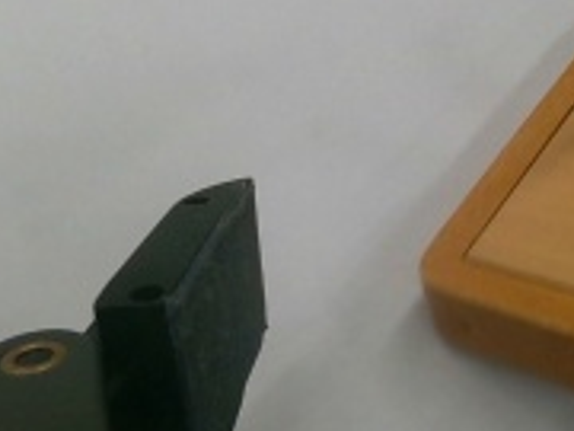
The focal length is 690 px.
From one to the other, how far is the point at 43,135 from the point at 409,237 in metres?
0.088

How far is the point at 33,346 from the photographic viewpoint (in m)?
0.074

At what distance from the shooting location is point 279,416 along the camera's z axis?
13.6 cm

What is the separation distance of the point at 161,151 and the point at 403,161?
2.29 inches

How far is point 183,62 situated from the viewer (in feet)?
0.608

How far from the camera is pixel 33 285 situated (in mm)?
150

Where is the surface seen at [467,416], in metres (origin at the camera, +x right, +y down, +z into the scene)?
(0.037, 0.042, 0.137)

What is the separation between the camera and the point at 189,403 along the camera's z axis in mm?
75

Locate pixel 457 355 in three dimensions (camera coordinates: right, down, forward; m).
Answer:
(0.037, 0.030, 0.145)

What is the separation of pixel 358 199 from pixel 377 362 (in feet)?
0.134

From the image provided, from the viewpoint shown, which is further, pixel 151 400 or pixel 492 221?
pixel 492 221

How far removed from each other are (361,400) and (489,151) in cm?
7.5

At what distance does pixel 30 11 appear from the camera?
0.192 metres

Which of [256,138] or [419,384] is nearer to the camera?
[419,384]

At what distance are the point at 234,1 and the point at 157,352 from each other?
0.144m

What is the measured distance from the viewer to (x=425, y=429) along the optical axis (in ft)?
0.446

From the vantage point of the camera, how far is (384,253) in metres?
0.158

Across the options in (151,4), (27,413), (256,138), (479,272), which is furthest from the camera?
(151,4)

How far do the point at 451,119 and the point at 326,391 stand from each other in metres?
0.081

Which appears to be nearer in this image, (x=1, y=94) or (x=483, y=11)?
(x=1, y=94)

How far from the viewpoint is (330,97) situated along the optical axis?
0.182 metres

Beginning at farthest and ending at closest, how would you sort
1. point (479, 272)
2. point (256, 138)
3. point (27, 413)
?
1. point (256, 138)
2. point (479, 272)
3. point (27, 413)

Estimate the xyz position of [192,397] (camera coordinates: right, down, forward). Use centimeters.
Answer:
(-1.0, 2.0, 7.6)
